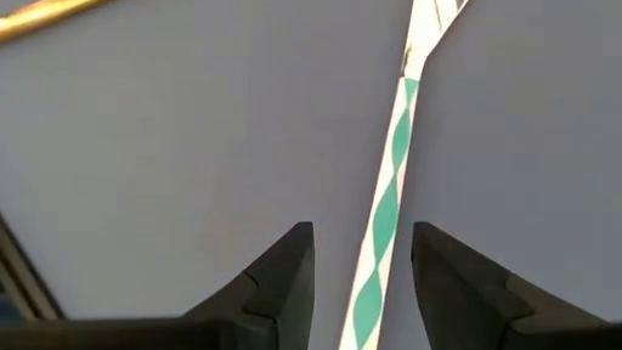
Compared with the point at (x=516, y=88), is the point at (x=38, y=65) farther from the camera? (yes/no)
Yes.
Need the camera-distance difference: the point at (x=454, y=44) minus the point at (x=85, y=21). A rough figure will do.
-4 centimetres.
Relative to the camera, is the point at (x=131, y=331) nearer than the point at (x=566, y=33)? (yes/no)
Yes.
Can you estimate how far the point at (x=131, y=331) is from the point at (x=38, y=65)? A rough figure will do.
19 centimetres.
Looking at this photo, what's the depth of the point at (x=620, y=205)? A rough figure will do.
13 centimetres.
